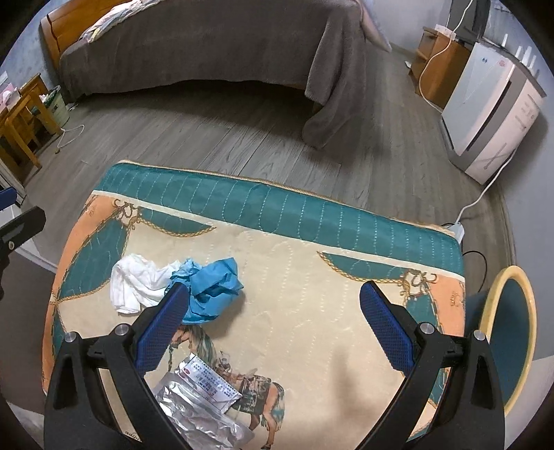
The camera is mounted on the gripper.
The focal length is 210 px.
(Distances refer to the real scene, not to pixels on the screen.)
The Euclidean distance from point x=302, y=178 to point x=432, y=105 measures 114.6 centimetres.
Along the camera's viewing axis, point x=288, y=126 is 62.6 centimetres out.
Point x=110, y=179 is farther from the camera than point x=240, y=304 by 4.8 centimetres.
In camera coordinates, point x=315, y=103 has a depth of 51.8 centimetres.
